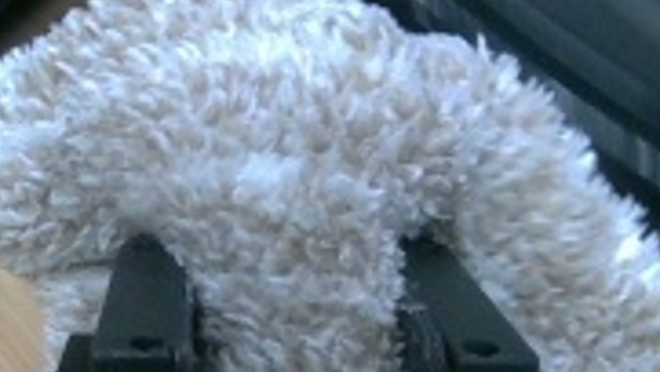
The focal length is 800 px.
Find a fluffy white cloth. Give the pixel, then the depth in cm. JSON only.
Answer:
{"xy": [286, 275], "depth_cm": 9.0}

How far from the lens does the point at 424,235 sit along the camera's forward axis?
10.3cm

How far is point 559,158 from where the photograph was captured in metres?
0.10

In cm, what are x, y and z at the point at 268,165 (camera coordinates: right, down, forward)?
(-0.8, -0.2, 9.3)

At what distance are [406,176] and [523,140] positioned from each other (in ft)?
0.05

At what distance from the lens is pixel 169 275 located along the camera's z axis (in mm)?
89

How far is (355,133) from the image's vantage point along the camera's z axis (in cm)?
9.6

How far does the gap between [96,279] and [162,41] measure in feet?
0.11

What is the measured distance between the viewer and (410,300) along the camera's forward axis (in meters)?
0.09

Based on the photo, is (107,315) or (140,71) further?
(140,71)

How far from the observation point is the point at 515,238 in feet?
0.34

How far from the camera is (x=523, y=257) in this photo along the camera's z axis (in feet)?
0.34

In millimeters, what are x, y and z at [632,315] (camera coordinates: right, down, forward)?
(36, 16, 102)

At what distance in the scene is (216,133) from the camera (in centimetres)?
9.5

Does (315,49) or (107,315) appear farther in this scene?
(315,49)
